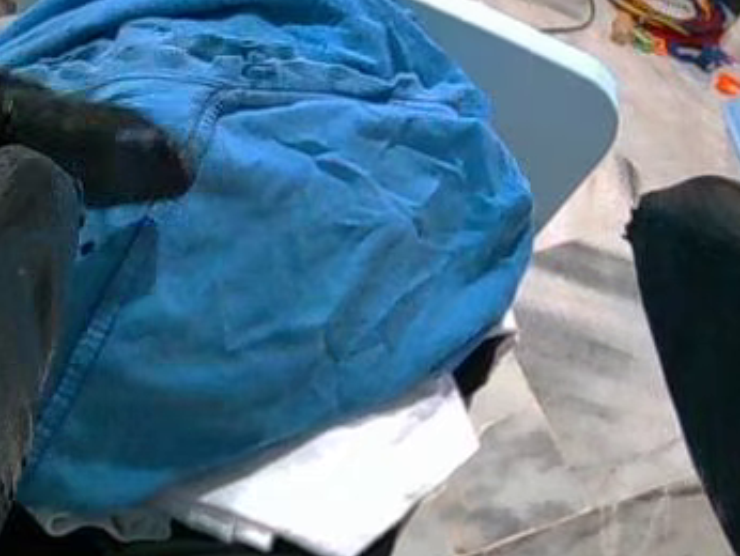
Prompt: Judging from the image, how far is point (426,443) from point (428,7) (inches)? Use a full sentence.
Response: The 3D distance between point (426,443) and point (428,7) comes to 10.0 inches.

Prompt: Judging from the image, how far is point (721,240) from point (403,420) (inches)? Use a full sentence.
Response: The 3D distance between point (721,240) and point (403,420) comes to 10.3 inches.

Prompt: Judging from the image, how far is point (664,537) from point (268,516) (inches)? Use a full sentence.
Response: The 3D distance between point (664,537) and point (268,516) comes to 36.9 inches.

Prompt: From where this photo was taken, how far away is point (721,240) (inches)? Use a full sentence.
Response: Point (721,240) has a depth from the camera of 3.5 inches.

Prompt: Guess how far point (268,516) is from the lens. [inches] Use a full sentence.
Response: The depth of point (268,516) is 12.3 inches.

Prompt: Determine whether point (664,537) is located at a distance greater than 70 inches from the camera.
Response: No

